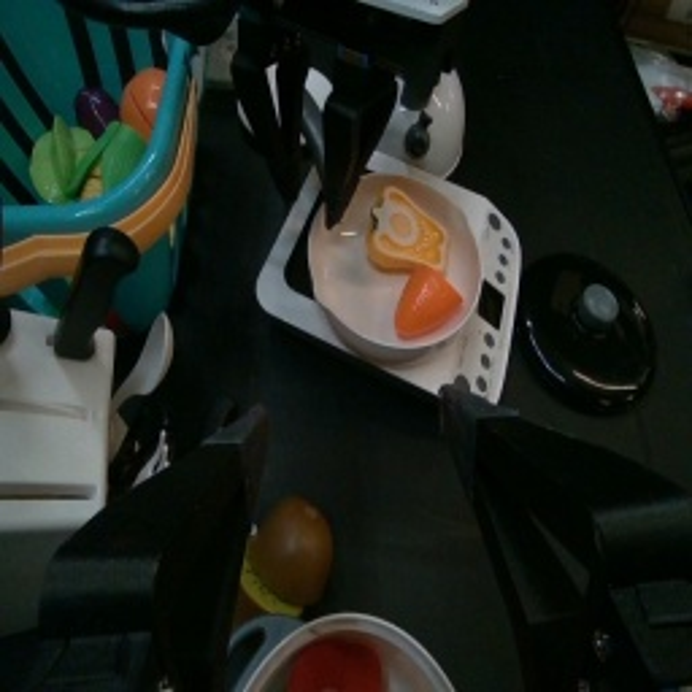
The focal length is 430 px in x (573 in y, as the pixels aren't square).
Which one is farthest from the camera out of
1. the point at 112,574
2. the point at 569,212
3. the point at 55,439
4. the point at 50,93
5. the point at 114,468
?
the point at 569,212

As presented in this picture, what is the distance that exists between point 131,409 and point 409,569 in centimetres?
17.6

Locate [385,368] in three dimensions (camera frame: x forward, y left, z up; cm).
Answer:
(28.0, -2.5, -1.0)

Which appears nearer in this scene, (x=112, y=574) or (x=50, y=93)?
(x=112, y=574)

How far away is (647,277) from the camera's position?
0.387 metres

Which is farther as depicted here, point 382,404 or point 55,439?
point 382,404

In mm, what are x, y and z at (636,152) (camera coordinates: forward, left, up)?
(455, -314, 161)

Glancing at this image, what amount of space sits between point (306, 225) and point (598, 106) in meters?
0.381

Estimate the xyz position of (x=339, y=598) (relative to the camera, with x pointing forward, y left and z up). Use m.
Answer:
(0.252, 0.005, -0.112)

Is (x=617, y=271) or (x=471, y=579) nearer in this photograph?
(x=471, y=579)

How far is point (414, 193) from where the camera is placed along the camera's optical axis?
0.311 metres

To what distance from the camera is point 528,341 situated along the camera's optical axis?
0.330m

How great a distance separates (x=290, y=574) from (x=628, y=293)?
0.327 m

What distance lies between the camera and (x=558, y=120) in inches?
18.29

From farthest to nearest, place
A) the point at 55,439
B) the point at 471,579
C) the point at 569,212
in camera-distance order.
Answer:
the point at 569,212
the point at 471,579
the point at 55,439

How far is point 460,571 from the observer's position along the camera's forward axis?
0.865 feet

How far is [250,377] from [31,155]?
21.9 centimetres

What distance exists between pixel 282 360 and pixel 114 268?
0.168 meters

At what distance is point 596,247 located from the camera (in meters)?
0.396

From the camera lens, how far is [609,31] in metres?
0.545

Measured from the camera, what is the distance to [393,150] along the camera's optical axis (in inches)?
14.05

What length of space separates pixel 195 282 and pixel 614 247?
0.379 m

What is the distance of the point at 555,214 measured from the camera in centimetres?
40.7
